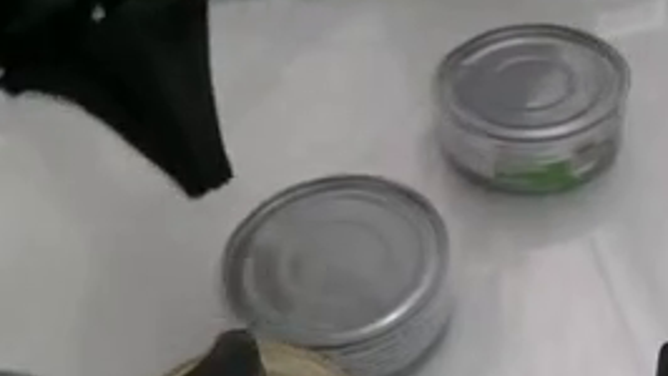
width of the green-labelled tin @ <533, 104>?

About 8.2 cm, judging by the image.

Depth estimate for the green-labelled tin @ <533, 104>, please.

35.8 cm or so.

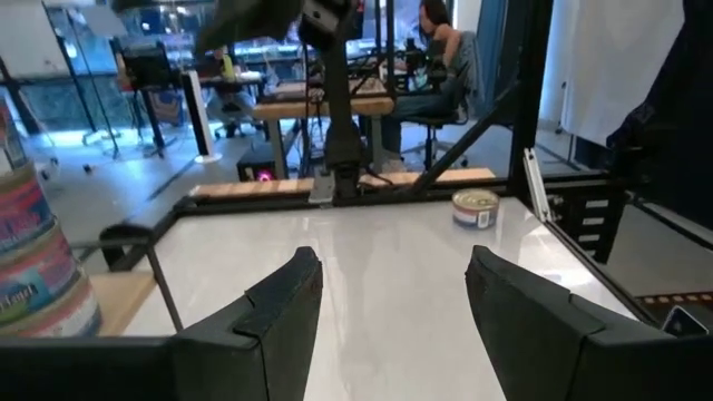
width of the single gold-lidded tin @ <476, 208>?

About 7.6 cm, judging by the image.

Depth estimate for the single gold-lidded tin @ <476, 208>, please.

64.0 cm or so.

